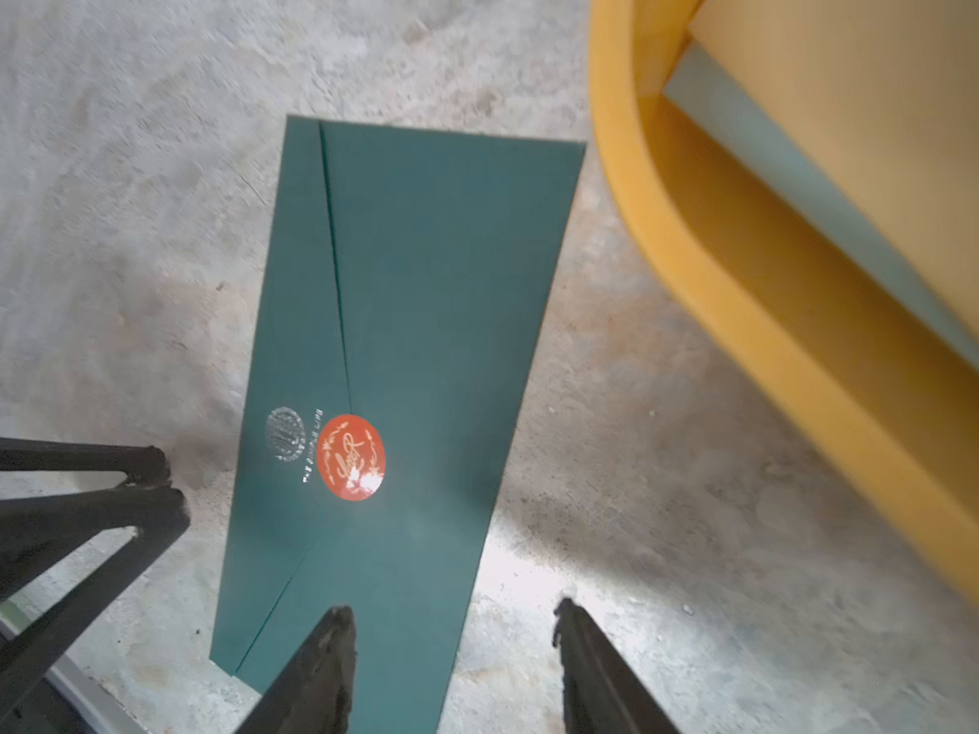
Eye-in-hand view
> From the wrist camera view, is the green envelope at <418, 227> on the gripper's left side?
yes
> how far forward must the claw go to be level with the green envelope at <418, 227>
Roughly 9 centimeters.
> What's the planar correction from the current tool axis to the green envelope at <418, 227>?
1 centimeter to the left, then 7 centimeters up.
